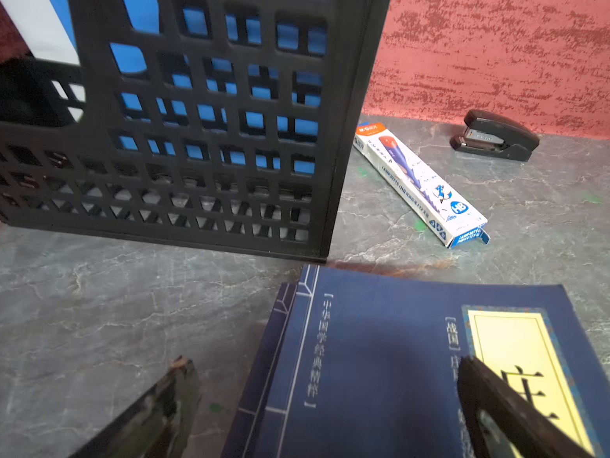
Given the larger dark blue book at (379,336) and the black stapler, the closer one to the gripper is the larger dark blue book.
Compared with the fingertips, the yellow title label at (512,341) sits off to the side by 80 millimetres to the right.
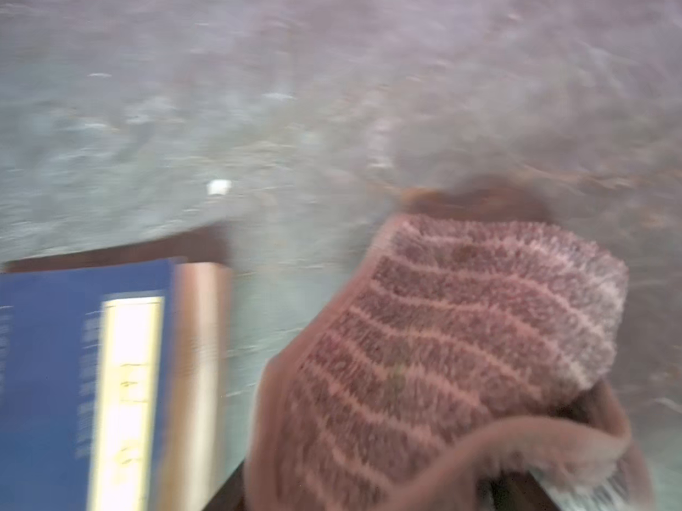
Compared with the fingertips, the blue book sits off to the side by 141 millimetres to the left.
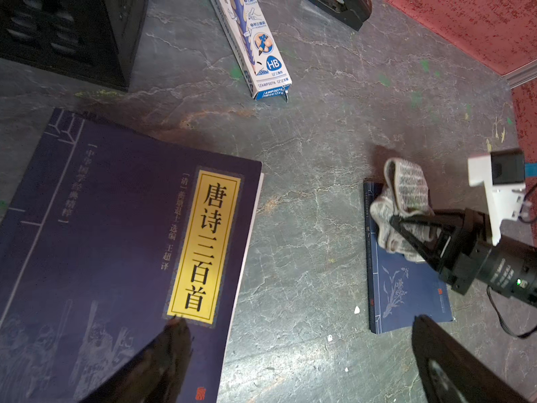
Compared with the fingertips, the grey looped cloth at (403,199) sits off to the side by 135 millimetres to the right.
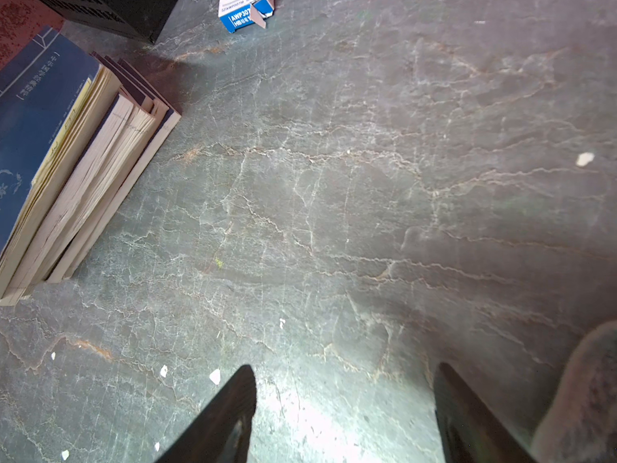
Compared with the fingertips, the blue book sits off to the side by 221 millimetres to the left.
